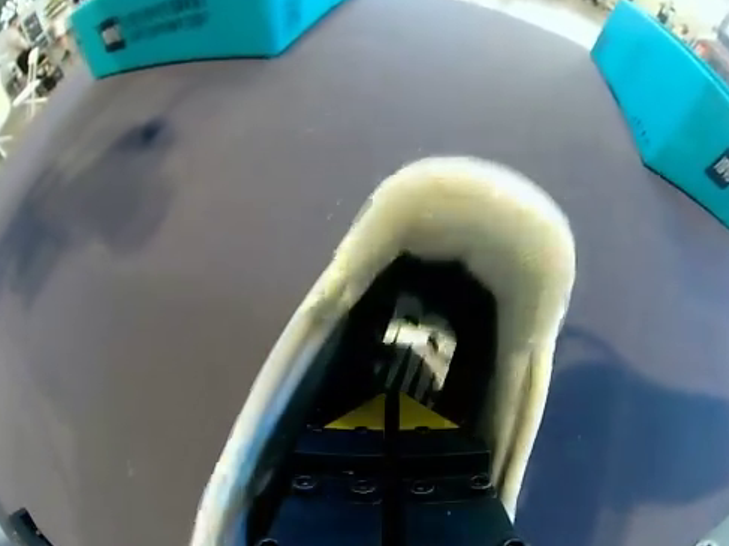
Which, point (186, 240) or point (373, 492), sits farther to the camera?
point (186, 240)

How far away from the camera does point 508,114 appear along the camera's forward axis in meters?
0.23

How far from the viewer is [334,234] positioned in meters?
0.18

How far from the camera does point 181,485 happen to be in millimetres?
122

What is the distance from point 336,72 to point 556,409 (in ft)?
1.02

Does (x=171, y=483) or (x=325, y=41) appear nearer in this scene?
(x=171, y=483)

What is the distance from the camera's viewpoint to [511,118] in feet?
0.75

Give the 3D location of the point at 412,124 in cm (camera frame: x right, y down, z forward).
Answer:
(3.4, -11.2, 21.8)

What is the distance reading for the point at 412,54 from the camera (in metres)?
0.26

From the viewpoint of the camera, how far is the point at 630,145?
238mm

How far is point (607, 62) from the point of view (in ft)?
0.94

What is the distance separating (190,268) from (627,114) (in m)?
0.48

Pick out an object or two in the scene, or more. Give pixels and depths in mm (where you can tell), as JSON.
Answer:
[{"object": "white shoe", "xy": [530, 264]}, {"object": "dark counter", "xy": [180, 226], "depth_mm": 180}]

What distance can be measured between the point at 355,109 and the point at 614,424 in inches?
11.46

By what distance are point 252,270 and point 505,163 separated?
0.615 ft

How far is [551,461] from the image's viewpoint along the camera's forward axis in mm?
130

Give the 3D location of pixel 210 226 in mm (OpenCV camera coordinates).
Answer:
(-97, -29, 180)

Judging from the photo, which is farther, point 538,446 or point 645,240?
point 645,240
